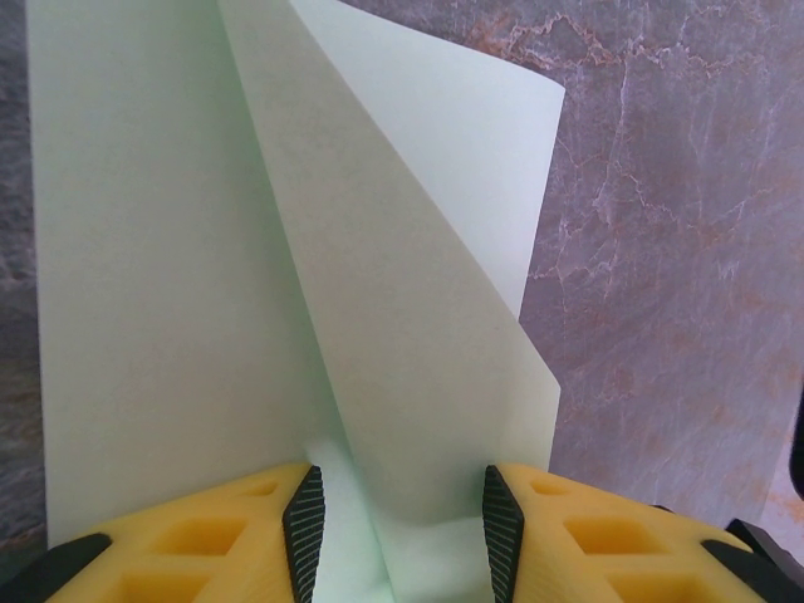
Report the horizontal and vertical correction that brings the gripper in line with the paper at column 185, row 383. Give it in mm. Answer: left by 33, up by 29
